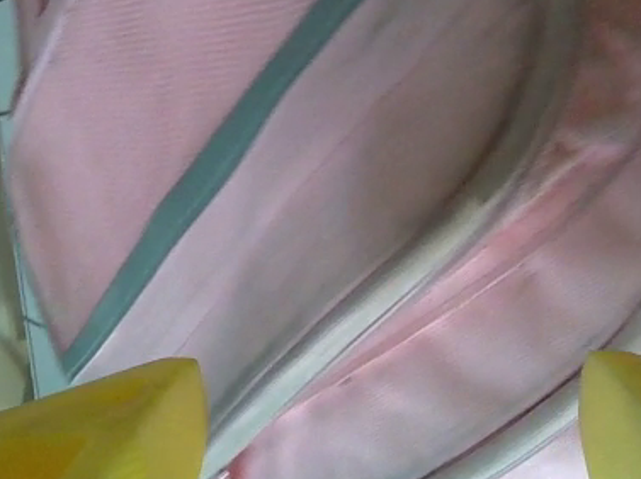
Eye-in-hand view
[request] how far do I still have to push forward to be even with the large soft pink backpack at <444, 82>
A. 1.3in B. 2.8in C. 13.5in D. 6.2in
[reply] A
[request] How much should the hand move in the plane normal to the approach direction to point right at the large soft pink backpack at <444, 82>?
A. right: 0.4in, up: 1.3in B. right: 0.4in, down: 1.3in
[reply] A
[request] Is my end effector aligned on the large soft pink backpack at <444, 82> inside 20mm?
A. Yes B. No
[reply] B
